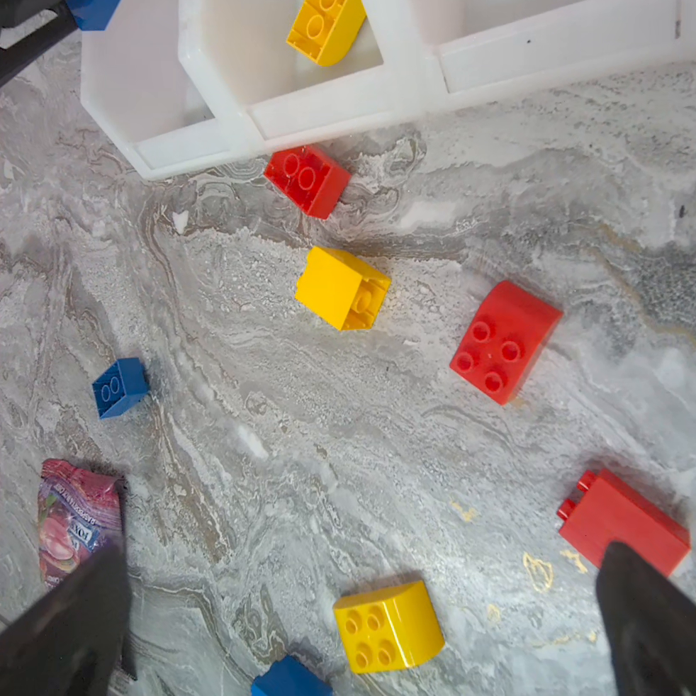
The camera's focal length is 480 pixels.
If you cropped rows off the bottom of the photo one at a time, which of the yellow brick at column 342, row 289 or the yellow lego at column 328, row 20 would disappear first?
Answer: the yellow brick
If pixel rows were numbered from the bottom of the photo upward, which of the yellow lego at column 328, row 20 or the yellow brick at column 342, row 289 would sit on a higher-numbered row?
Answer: the yellow lego
